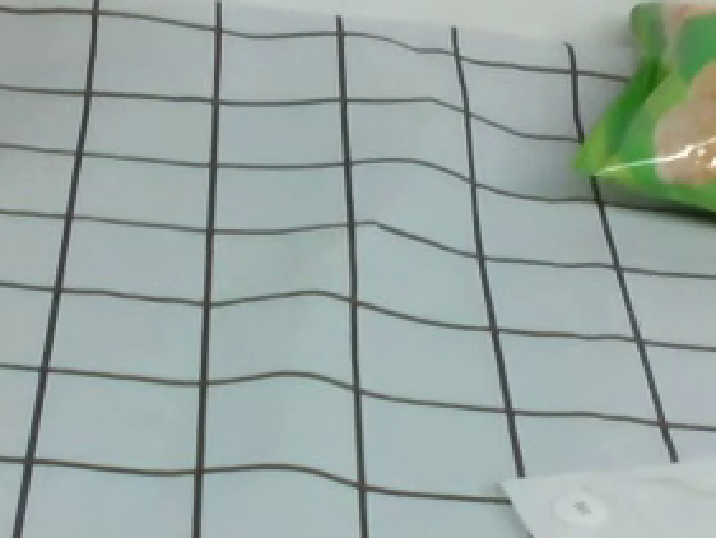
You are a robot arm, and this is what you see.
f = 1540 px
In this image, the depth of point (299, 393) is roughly 43 centimeters.
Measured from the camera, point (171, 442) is 40 centimeters away.
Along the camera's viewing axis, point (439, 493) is 41 centimeters out.
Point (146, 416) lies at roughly 41 centimeters from the camera.
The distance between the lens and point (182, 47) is 55 centimeters.
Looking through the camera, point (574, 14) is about 60 centimeters away.
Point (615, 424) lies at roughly 45 centimeters from the camera.
